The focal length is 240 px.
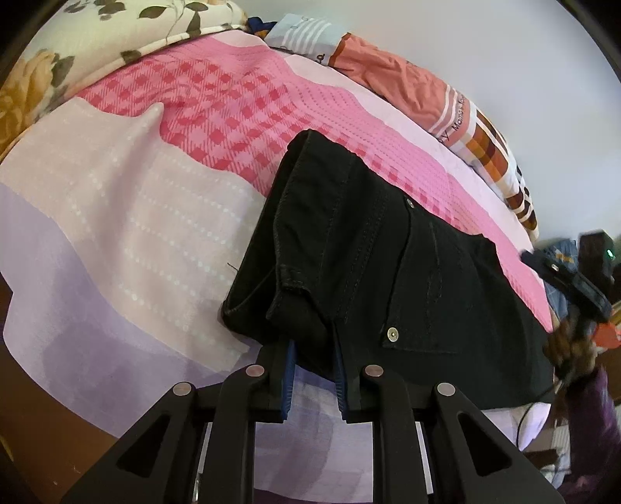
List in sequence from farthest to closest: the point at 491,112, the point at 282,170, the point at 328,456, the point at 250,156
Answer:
the point at 491,112 > the point at 250,156 > the point at 282,170 > the point at 328,456

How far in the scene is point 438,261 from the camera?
0.20 m

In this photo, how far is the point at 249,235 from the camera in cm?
15.7

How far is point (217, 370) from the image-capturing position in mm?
113

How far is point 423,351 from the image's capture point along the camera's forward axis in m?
0.16

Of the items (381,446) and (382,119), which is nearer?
(381,446)

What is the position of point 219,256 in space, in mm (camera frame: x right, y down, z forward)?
(-58, -4, 142)

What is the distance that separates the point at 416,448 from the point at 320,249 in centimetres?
10.8

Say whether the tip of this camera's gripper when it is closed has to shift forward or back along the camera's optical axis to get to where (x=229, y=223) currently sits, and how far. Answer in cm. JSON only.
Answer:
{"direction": "forward", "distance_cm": 2.3}

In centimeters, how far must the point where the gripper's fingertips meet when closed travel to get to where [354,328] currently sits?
2.6

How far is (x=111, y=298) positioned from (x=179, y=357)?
0.172ft

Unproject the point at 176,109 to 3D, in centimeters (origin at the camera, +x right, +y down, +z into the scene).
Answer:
(-12.6, -14.4, 16.4)

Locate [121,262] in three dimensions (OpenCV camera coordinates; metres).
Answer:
(-0.113, 0.000, 0.109)

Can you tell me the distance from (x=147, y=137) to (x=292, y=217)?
0.13 m

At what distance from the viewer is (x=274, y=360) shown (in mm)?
88

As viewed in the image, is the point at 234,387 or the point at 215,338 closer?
the point at 234,387

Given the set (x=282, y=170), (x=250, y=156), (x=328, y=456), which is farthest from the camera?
(x=250, y=156)

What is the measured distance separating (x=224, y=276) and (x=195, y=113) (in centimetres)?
16.9

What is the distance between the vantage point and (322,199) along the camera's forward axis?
0.14 meters

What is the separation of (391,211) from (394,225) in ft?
0.04

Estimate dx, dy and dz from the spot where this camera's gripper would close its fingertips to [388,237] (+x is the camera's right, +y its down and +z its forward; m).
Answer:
(0.055, -0.052, 0.034)

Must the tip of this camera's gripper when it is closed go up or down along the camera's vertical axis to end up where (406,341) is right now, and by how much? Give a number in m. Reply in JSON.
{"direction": "down", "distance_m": 0.022}

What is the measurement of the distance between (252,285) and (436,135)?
55.3cm

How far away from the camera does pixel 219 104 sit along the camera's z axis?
178mm

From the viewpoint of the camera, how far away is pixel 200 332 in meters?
0.12

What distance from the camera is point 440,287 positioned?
19.1 cm
